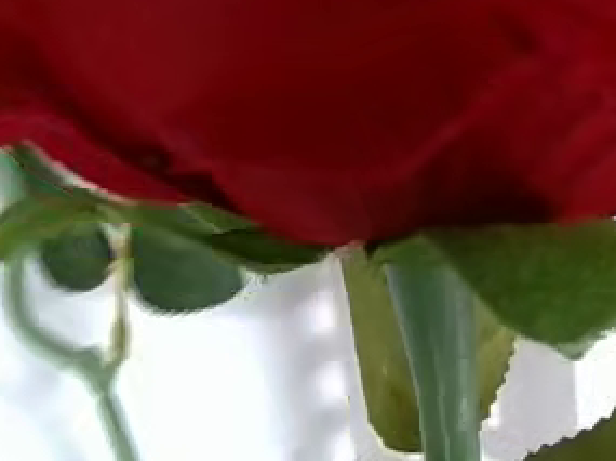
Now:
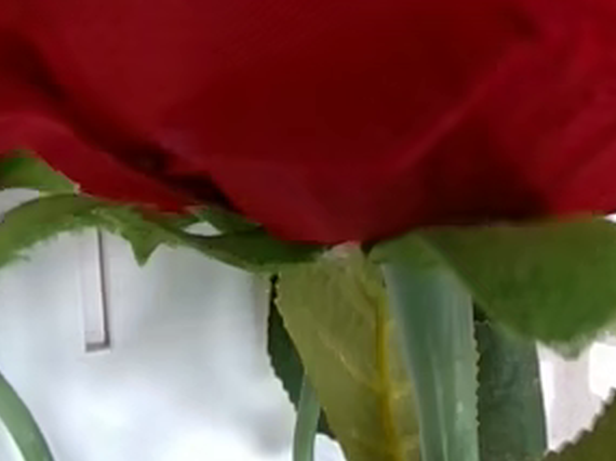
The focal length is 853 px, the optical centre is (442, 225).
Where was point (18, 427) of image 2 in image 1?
out of view
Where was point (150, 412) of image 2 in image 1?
out of view
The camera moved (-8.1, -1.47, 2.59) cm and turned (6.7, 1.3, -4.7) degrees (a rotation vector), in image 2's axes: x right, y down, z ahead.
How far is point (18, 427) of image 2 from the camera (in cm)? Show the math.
Same point in image 1: out of view, so can't triangulate
Depth ~ 17.2 cm
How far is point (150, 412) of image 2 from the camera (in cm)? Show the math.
Same point in image 1: out of view, so can't triangulate
Depth ~ 18.8 cm
